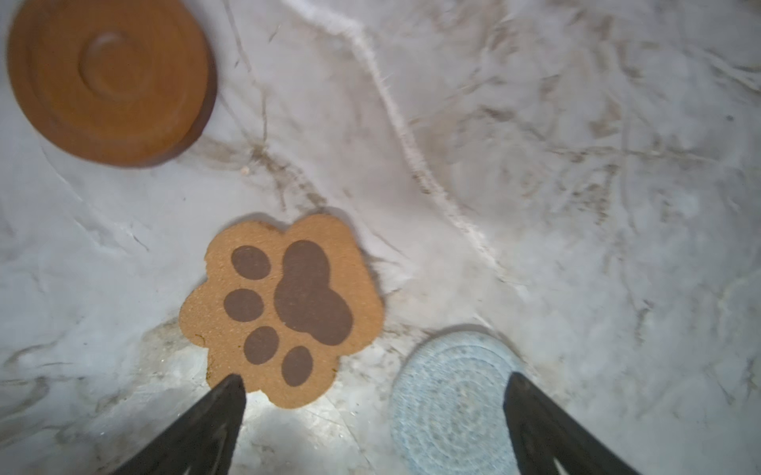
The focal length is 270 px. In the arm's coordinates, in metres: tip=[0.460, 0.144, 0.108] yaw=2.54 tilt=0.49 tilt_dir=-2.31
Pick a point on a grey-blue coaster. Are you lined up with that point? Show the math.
Grey-blue coaster: pixel (450, 434)
Going straight down, the gripper lands at: (367, 320)
Offset right in the picture ≈ 0.060 m
Offset up in the picture ≈ -0.077 m
Picture right, in the arm's axes = (cos(yaw), sin(yaw)) = (cos(2.54), sin(2.54)) = (-0.824, 0.566)
Picture up, in the arm's axes = (-sin(yaw), cos(yaw)) = (-0.566, -0.824)
Move = offset right × picture right + offset up × picture up = 0.060 × (-0.824, 0.566) + (-0.077) × (-0.566, -0.824) = (-0.006, 0.097) m
New position = tip + move = (0.460, 0.144) + (-0.006, 0.097) = (0.454, 0.241) m
Length of the move = √((-0.006)² + 0.097²) = 0.097 m
Lined up (within 0.02 m)? 0.097 ≥ 0.02, so no
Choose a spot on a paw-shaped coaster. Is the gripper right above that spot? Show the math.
Paw-shaped coaster: pixel (286, 307)
Going straight down, the gripper lands at: (367, 320)
Offset right in the picture ≈ -0.052 m
Offset up in the picture ≈ 0.008 m
Picture right, in the arm's axes = (cos(yaw), sin(yaw)) = (cos(2.54), sin(2.54)) = (-0.824, 0.566)
Picture up, in the arm's axes = (-sin(yaw), cos(yaw)) = (-0.566, -0.824)
Move = offset right × picture right + offset up × picture up = -0.052 × (-0.824, 0.566) + 0.008 × (-0.566, -0.824) = (0.038, -0.036) m
New position = tip + move = (0.460, 0.144) + (0.038, -0.036) = (0.498, 0.108) m
Length of the move = √(0.038² + (-0.036)²) = 0.052 m
Lined up (within 0.02 m)? 0.052 ≥ 0.02, so no
